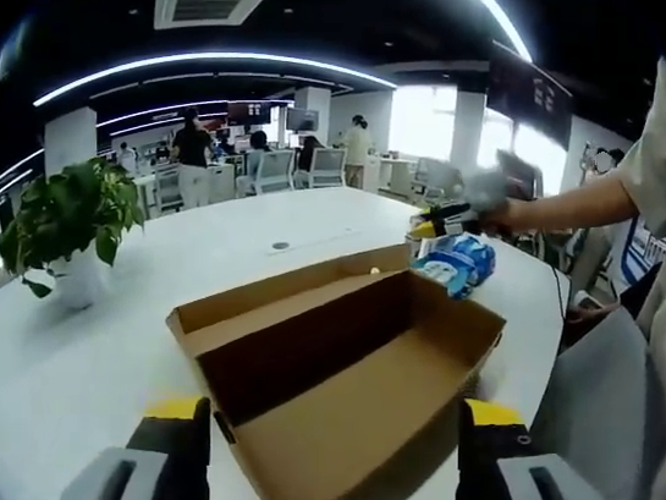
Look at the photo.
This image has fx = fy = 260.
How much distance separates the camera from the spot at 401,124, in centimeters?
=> 465.1 centimeters
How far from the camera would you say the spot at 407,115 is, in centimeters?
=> 453.6 centimeters
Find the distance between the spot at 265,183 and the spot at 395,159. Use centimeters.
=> 283.9 centimeters
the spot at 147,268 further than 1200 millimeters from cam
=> No
